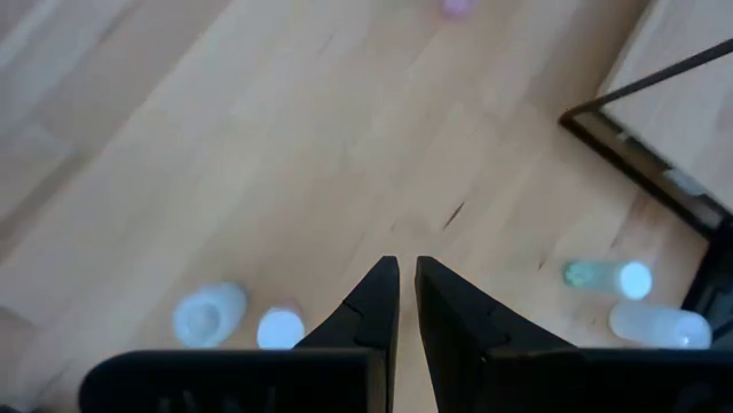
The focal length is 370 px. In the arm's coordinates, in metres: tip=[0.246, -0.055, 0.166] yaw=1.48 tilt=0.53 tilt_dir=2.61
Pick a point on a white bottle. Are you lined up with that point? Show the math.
White bottle: at (657, 326)
Spot straight below the gripper: (327, 263)
Error right in the image ~ 0.248 m
Error up in the image ~ -0.049 m
Image right, in the arm's axes = (cos(yaw), sin(yaw)) = (cos(1.48), sin(1.48)) = (0.091, 0.996)
Image up, in the arm's axes = (-sin(yaw), cos(yaw)) = (-0.996, 0.091)
Move = error right * image right + error up * image up = 0.248 * (0.091, 0.996) + (-0.049) * (-0.996, 0.091) = (0.071, 0.243) m
Goal = tip + move = (0.246, -0.055) + (0.071, 0.243) = (0.317, 0.188) m
Distance to move = sqrt(0.071**2 + 0.243**2) = 0.253 m
Lined up (within 0.02 m)? 0.253 >= 0.02, so no
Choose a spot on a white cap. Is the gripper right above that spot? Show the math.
White cap: at (635, 273)
Spot straight below the gripper: (327, 263)
Error right in the image ~ 0.211 m
Error up in the image ~ -0.008 m
Image right, in the arm's axes = (cos(yaw), sin(yaw)) = (cos(1.48), sin(1.48)) = (0.091, 0.996)
Image up, in the arm's axes = (-sin(yaw), cos(yaw)) = (-0.996, 0.091)
Move = error right * image right + error up * image up = 0.211 * (0.091, 0.996) + (-0.008) * (-0.996, 0.091) = (0.027, 0.209) m
Goal = tip + move = (0.246, -0.055) + (0.027, 0.209) = (0.273, 0.154) m
Distance to move = sqrt(0.027**2 + 0.209**2) = 0.211 m
Lined up (within 0.02 m)? 0.211 >= 0.02, so no
